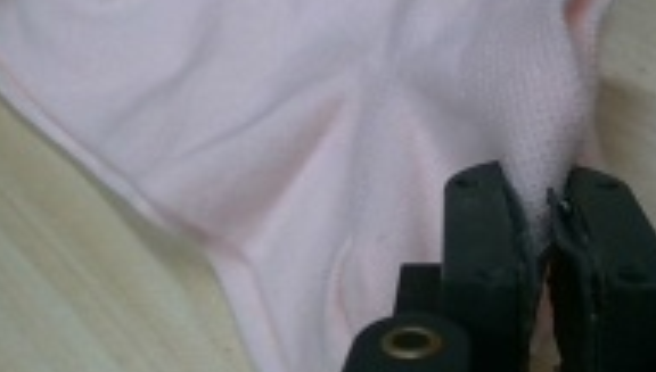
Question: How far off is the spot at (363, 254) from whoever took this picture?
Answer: about 11.3 centimetres

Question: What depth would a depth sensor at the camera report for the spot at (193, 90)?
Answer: about 17.1 centimetres

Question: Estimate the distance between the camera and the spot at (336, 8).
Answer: about 16.2 centimetres

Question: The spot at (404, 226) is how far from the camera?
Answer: about 10.7 centimetres

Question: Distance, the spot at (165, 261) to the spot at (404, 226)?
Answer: about 7.0 centimetres

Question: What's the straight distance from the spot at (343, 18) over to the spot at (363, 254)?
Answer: about 6.5 centimetres

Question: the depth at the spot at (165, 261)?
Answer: about 16.1 centimetres

